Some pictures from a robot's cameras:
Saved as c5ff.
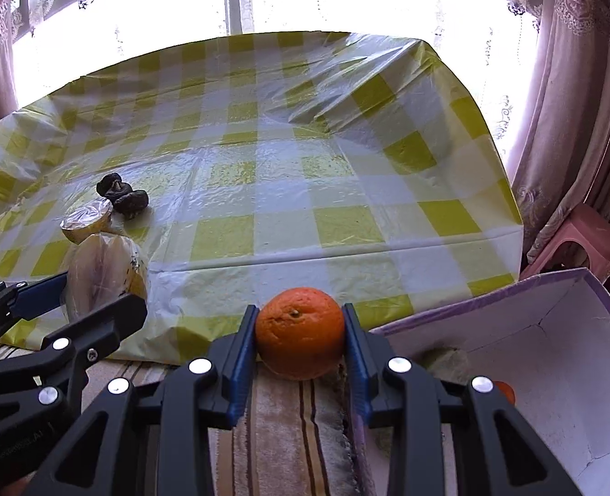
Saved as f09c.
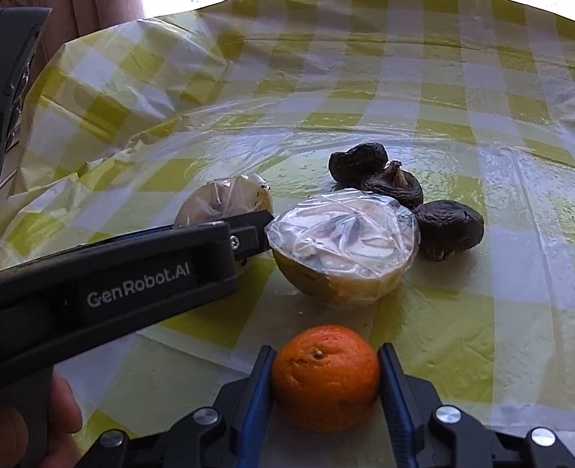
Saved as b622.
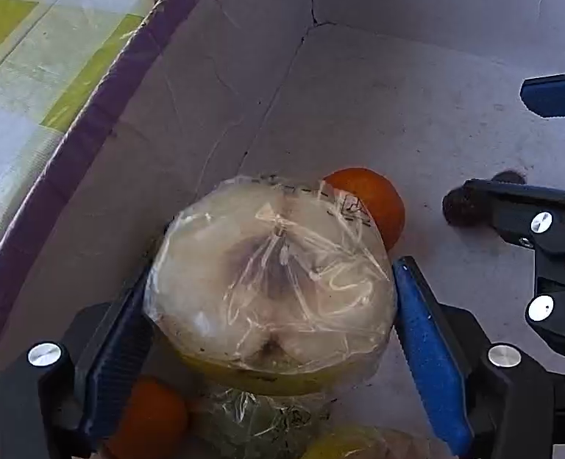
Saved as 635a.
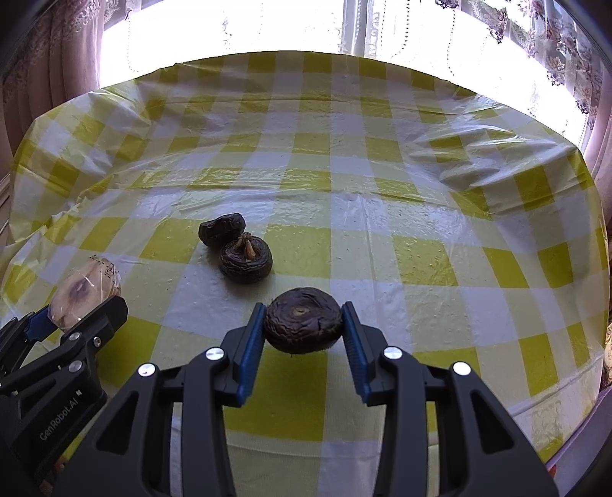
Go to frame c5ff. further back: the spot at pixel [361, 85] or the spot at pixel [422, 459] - The spot at pixel [361, 85]
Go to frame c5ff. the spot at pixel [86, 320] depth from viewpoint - 9 cm
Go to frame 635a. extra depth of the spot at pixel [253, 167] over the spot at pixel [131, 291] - 14 cm
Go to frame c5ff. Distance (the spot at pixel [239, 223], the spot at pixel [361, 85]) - 29 cm
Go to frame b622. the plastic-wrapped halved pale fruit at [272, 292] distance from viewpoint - 10 cm
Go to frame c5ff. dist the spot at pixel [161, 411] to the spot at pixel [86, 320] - 5 cm
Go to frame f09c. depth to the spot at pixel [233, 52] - 48 cm
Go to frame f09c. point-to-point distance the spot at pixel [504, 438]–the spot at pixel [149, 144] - 42 cm
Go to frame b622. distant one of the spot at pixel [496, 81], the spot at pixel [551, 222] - The spot at pixel [496, 81]
